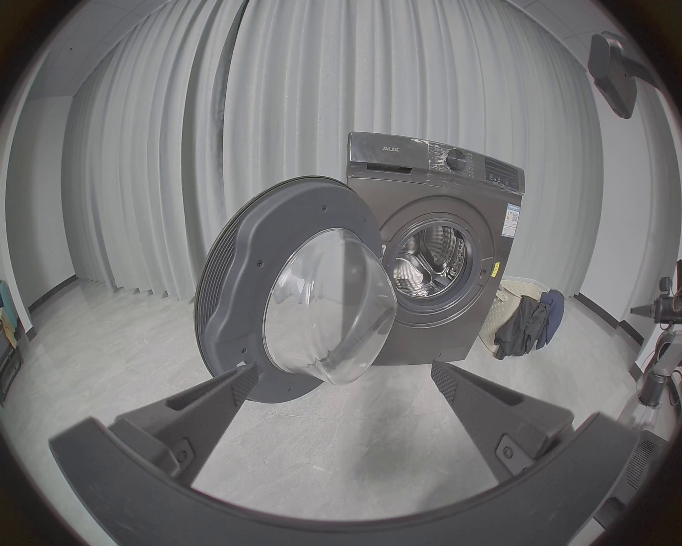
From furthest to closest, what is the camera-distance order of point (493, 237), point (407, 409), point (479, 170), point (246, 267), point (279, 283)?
1. point (407, 409)
2. point (493, 237)
3. point (479, 170)
4. point (279, 283)
5. point (246, 267)

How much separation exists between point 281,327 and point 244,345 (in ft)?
0.20

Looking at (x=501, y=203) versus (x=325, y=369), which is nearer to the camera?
(x=325, y=369)

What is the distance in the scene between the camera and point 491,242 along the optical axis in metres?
0.51

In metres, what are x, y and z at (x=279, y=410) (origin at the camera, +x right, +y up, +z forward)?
(-0.217, -0.489, 0.540)

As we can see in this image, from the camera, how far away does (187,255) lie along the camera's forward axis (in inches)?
33.49

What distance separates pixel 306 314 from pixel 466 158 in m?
0.58

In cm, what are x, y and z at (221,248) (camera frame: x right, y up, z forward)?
(-15.1, 3.1, 20.8)

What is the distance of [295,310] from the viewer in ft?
0.81

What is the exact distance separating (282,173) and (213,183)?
1.283 ft

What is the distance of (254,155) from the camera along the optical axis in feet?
2.61

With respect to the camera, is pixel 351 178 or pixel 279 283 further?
pixel 351 178

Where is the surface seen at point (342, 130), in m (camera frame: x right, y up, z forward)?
(0.012, 0.687, 0.760)

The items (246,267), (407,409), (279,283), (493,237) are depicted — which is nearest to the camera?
(246,267)

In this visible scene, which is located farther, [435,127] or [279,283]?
[435,127]

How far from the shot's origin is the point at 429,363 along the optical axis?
2.371ft

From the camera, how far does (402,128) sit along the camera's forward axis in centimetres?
80.0

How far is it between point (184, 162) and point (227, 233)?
3.373ft

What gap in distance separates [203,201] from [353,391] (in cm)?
120.6

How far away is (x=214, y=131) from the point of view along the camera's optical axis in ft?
2.36

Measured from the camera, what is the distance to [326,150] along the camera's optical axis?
823 millimetres

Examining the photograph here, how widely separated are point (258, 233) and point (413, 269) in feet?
2.59

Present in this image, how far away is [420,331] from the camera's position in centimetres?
64.7
